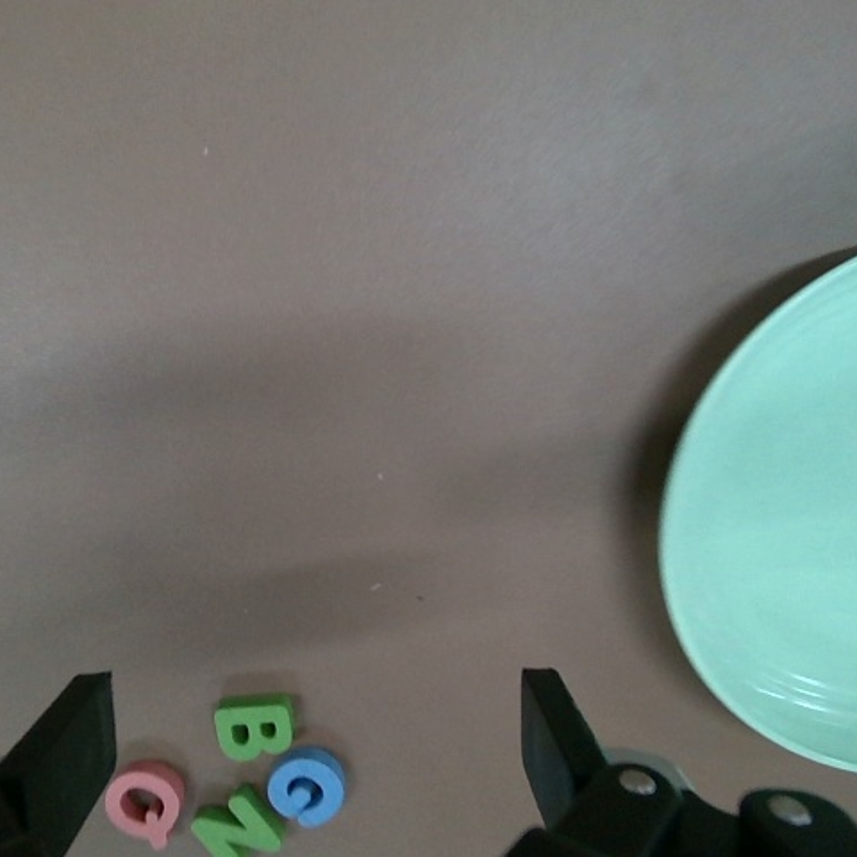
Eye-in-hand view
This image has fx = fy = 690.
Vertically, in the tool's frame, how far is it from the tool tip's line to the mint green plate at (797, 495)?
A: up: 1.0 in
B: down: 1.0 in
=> A
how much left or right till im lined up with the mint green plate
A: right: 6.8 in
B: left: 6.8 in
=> A
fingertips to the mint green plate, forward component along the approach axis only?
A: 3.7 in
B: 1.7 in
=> A
